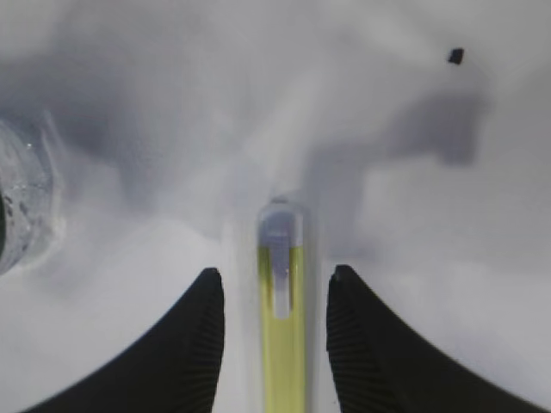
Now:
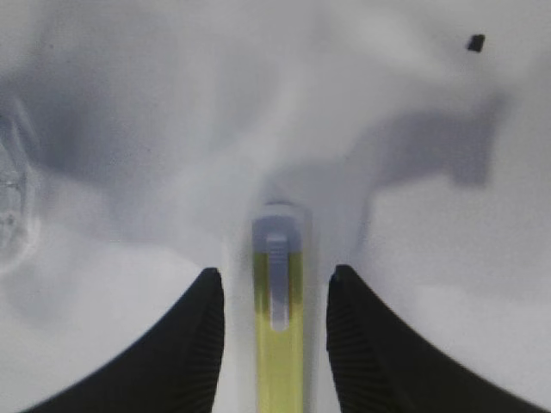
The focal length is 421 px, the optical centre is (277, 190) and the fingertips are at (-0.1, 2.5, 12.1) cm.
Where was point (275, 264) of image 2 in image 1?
[277, 257]
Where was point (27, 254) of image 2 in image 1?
[54, 248]
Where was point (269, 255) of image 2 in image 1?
[271, 249]
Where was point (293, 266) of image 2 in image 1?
[294, 260]
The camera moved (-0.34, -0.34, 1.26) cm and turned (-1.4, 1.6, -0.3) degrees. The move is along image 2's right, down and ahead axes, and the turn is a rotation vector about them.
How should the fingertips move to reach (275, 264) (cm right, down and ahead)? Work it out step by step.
Match in image 1: (277, 257)
Lens distortion: small
Without the rotation = (277, 257) rotated by (1.4, -1.6, 0.3) degrees = (265, 246)
Shift in y = 246 − 264 = -18 px
Pixels from centre = 246 − 190 = 56 px
Depth = (focal length × move down − pixels from centre × move ahead) ÷ shift = (421 × (-0.34) − 56 × 1.26) ÷ (-18) = (-143.14 − 70.56) ÷ (-18) = -213.7 ÷ (-18) = 11.9 cm
Right of the camera = (x − centre x) × depth ÷ focal length = (275 − 277) × 11.9 ÷ 421 = -0.1 cm
Down from the camera = (y − centre y) × depth ÷ focal length = (264 − 190) × 11.9 ÷ 421 = 2.1 cm
Offset = (right, down, depth) − fingertips = (-0.1, 2.1, 11.9) − (-0.1, 2.5, 12.1) = (0.0, -0.4, -0.2) cm
Would closing now pinch that exact spot? yes
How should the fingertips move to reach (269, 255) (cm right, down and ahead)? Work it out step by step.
Match in image 1: (271, 249)
Lens distortion: small
Without the rotation = (271, 249) rotated by (1.4, -1.6, 0.3) degrees = (259, 239)
Shift in y = 239 − 255 = -16 px
Pixels from centre = 239 − 190 = 49 px
Depth = (focal length × move down − pixels from centre × move ahead) ÷ shift = (421 × (-0.34) − 49 × 1.26) ÷ (-16) = (-143.14 − 61.74) ÷ (-16) = -204.88 ÷ (-16) = 12.8 cm
Right of the camera = (x − centre x) × depth ÷ focal length = (269 − 277) × 12.8 ÷ 421 = -0.2 cm
Down from the camera = (y − centre y) × depth ÷ focal length = (255 − 190) × 12.8 ÷ 421 = 2.0 cm
Offset = (right, down, depth) − fingertips = (-0.2, 2.0, 12.8) − (-0.1, 2.5, 12.1) = (-0.1, -0.5, 0.7) cm
Would closing now pinch that exact spot? maybe
